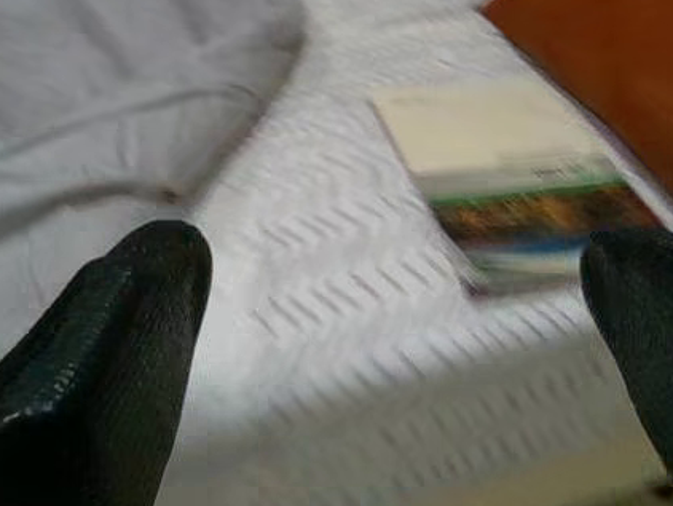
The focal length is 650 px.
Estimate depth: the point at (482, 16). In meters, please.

0.849m.

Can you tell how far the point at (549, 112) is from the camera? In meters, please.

0.683m.

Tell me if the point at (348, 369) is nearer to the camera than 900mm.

Yes.

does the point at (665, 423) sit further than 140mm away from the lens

No.

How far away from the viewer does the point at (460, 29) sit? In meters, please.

0.821m.

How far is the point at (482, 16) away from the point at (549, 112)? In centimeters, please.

23.9cm.

